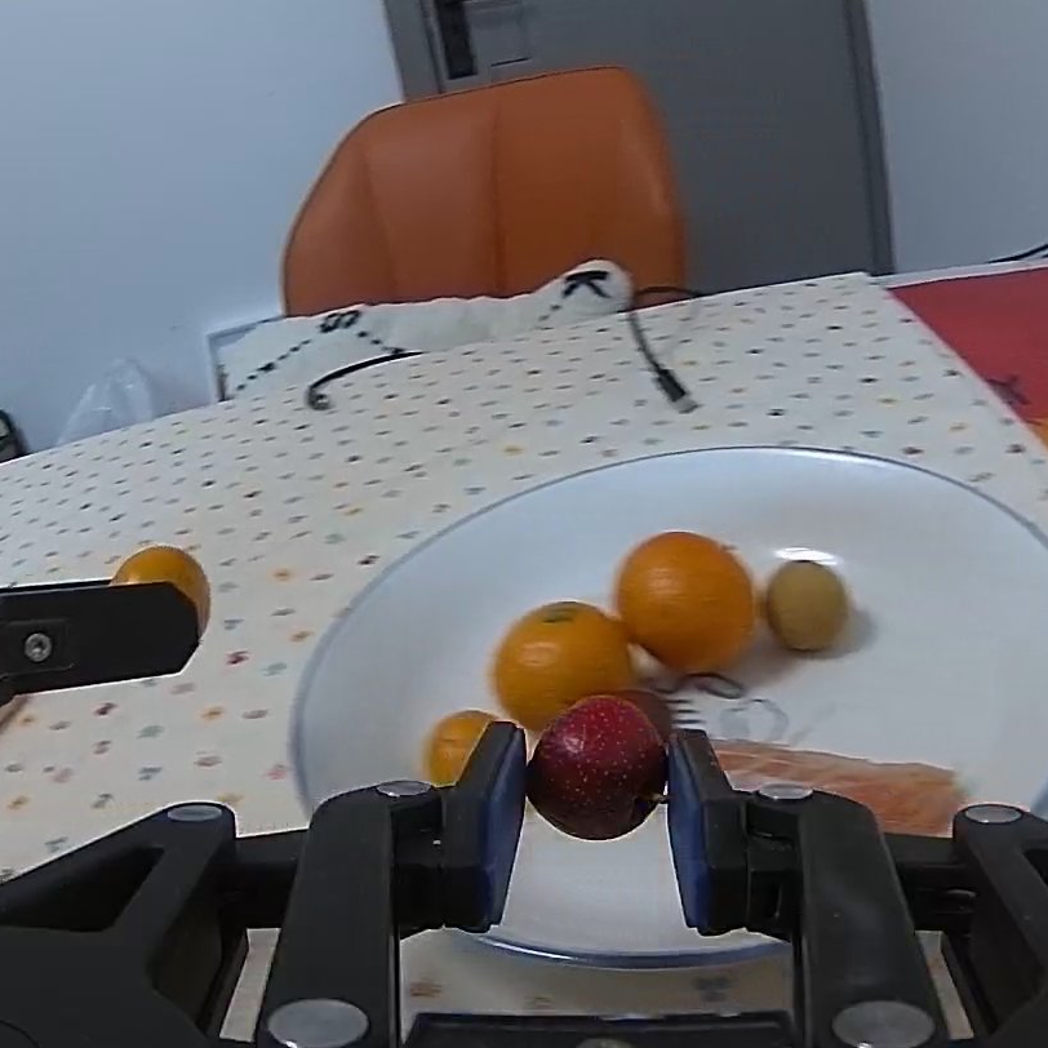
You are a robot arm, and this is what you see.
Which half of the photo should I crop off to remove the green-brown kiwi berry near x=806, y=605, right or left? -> right
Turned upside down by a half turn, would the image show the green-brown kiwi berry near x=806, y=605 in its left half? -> yes
